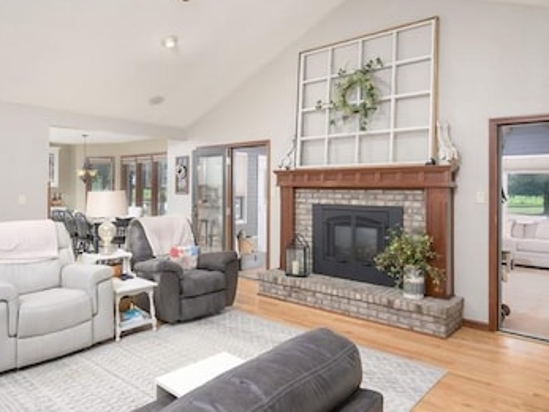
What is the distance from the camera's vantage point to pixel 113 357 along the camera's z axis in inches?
132

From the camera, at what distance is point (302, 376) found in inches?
44.1

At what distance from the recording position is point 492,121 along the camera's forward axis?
435 cm

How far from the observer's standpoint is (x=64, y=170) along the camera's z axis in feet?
36.4

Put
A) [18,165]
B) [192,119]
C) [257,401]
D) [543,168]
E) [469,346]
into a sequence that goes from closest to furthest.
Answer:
[257,401] → [469,346] → [18,165] → [192,119] → [543,168]

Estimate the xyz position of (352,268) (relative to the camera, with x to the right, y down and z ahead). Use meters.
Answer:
(0.86, 0.71, 5.16)

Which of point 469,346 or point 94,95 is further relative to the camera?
point 94,95

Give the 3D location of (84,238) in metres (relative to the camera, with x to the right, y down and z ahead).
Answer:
(-3.44, 0.58, 7.54)

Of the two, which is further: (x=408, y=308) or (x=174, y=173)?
(x=174, y=173)

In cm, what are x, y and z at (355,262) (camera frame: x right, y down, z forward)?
(90, 64, 515)

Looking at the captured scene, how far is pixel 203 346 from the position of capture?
370cm

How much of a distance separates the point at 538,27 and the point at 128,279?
4.41 meters

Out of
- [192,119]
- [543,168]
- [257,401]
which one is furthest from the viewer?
[543,168]

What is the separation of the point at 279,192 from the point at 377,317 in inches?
88.1

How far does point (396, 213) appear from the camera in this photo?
15.9 ft

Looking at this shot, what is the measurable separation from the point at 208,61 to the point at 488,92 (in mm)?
3287

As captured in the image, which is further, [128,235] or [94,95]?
[94,95]

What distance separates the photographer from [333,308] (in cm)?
483

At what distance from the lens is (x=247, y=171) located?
7.06 meters

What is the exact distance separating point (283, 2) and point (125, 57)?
199cm

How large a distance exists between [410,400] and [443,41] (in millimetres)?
3483

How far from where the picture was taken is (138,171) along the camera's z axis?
34.0 ft

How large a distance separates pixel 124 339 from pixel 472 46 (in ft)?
14.2
